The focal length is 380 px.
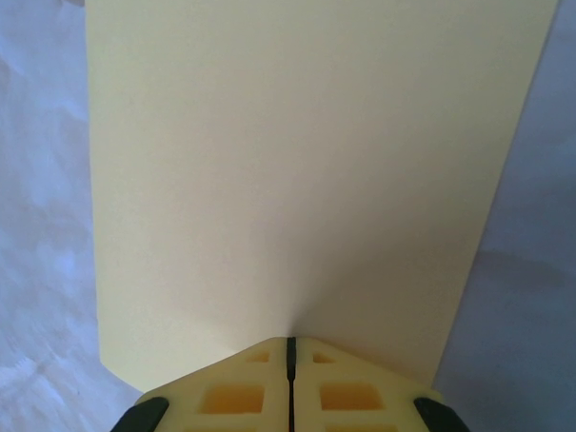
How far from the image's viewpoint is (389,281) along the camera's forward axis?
7.7 centimetres

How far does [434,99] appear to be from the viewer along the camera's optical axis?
0.065 m

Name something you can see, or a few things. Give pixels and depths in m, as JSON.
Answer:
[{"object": "paper", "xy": [291, 155], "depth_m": 0.080}]

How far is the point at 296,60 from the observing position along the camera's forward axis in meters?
0.074

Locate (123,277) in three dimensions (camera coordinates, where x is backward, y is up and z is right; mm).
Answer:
(-117, -19, -52)

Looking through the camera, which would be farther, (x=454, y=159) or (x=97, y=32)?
(x=97, y=32)

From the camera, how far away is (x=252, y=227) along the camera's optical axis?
0.294 feet

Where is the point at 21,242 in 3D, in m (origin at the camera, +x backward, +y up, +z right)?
(-0.140, -0.010, -0.100)

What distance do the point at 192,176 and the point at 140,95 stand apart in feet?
0.081

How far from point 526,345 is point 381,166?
0.141 feet

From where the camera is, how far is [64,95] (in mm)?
108

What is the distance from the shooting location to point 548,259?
63 mm

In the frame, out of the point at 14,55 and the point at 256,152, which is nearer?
the point at 256,152

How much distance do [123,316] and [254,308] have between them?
54 millimetres

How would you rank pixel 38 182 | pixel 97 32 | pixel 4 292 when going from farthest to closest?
1. pixel 4 292
2. pixel 38 182
3. pixel 97 32

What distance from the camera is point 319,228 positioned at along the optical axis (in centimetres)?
8.2

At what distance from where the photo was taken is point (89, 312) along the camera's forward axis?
0.431ft

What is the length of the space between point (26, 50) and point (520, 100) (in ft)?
0.424
